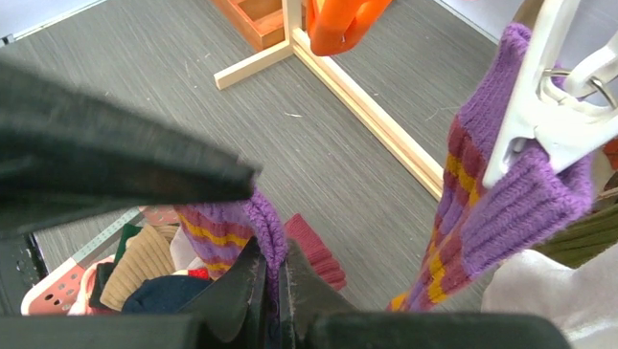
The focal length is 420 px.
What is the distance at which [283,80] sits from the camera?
62.7cm

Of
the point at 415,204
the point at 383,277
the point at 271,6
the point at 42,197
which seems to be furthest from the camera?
the point at 271,6

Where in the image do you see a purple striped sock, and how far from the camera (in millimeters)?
(228, 233), 158 millimeters

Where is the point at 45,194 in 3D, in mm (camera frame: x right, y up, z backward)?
(-54, -4, -81)

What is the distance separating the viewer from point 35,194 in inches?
3.18

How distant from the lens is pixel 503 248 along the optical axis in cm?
11.0

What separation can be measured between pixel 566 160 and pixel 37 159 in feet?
0.350

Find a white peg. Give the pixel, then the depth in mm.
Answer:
[549,104], 99 mm

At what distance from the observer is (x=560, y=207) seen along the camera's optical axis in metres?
0.094

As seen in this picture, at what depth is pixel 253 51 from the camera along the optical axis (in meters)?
0.662

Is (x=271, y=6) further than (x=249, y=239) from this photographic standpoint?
Yes

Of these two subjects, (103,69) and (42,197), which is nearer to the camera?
(42,197)

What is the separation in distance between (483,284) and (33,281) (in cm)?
51.8

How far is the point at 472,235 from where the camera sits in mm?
120

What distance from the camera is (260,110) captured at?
59.8cm

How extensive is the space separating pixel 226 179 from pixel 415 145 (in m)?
0.455

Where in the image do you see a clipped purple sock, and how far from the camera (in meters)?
(506, 201), 0.106 meters

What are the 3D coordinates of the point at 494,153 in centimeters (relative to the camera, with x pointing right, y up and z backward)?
(4.7, 0.5, -10.9)

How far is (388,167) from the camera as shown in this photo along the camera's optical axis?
54.4cm
